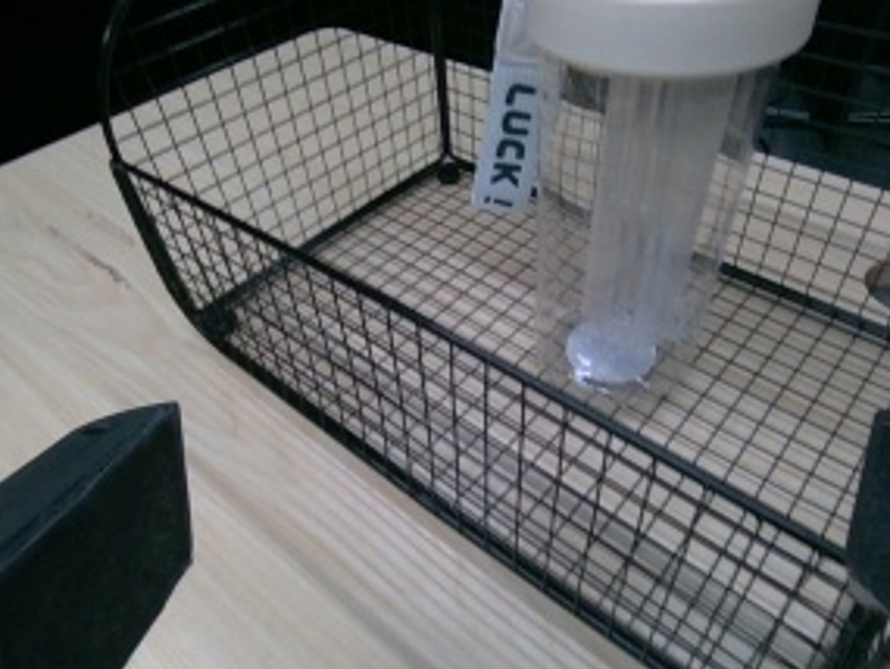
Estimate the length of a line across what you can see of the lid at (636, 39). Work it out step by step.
Physical span ≈ 7.5 cm
Opposite edges: (535, 39), (807, 39)
Apparent span = 807 − 535 = 272 px
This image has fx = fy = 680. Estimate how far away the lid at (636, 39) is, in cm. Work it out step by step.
Distance from the camera = focal length × physical span ÷ apparent span = 680 × 7.5 ÷ 272 = 18.8 cm
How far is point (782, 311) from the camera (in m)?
0.338
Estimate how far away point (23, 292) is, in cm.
39.1
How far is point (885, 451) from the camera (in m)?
0.084
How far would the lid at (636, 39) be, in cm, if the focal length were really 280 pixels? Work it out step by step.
Distance from the camera = focal length × physical span ÷ apparent span = 280 × 7.5 ÷ 272 = 7.7 cm
